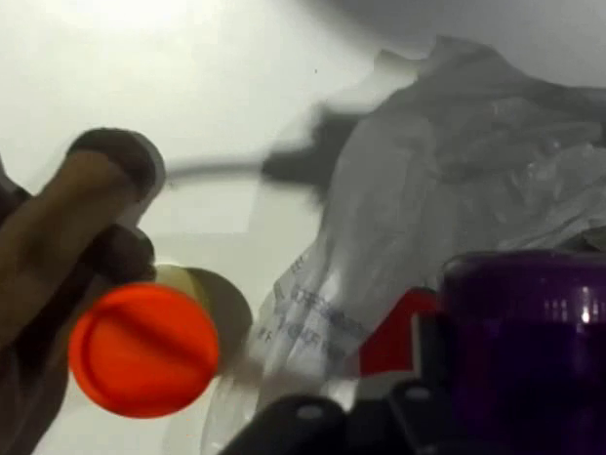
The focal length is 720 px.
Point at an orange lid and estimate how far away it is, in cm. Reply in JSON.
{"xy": [142, 346], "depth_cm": 25.8}
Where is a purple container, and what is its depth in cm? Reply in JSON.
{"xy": [542, 307], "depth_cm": 15.5}
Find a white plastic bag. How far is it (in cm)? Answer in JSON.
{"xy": [498, 160], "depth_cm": 28.7}
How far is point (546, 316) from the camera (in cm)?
15.4
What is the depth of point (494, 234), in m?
0.311
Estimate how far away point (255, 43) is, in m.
0.289
